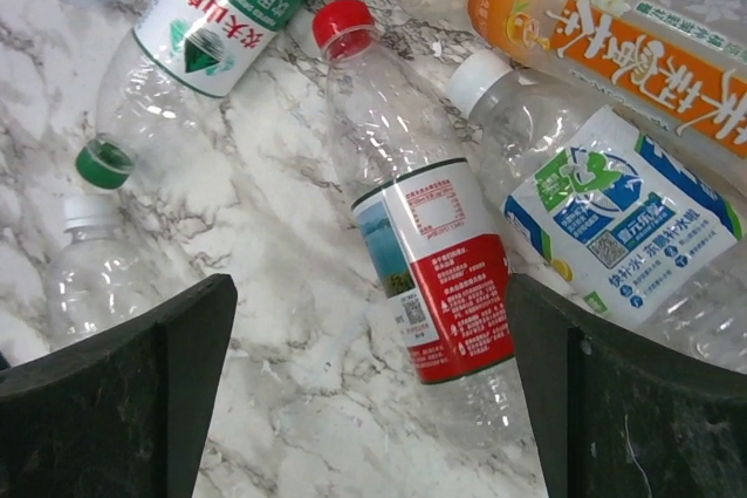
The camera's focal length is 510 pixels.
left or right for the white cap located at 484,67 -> Right
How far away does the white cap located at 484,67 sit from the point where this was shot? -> 22.9cm
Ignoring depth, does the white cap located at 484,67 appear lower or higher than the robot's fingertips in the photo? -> Higher
